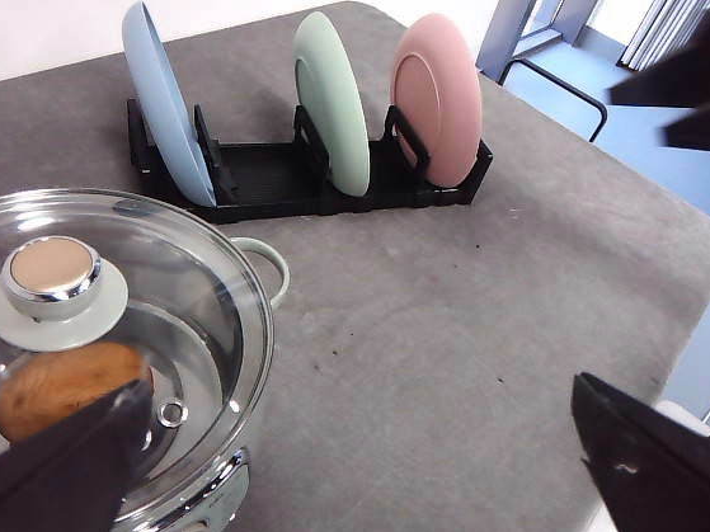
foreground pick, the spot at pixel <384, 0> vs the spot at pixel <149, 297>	The spot at pixel <149, 297>.
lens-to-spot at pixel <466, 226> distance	28.6 inches.
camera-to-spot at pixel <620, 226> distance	31.6 inches.
